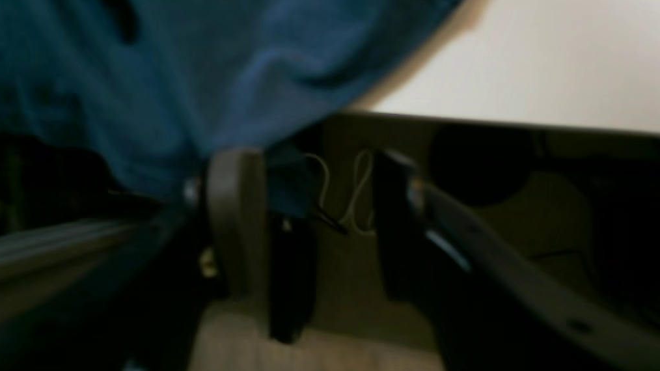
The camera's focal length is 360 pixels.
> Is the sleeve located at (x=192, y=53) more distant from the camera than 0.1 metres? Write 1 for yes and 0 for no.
1
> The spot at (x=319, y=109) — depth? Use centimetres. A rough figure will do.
About 14 centimetres.
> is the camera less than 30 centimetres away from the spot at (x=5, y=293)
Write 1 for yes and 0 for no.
1
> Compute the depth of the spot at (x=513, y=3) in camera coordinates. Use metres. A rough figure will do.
Roughly 0.13 metres from the viewpoint.
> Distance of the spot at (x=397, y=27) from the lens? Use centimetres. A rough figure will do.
The spot at (x=397, y=27) sits about 13 centimetres away.
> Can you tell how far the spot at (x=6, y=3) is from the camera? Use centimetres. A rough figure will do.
Depth: 16 centimetres.
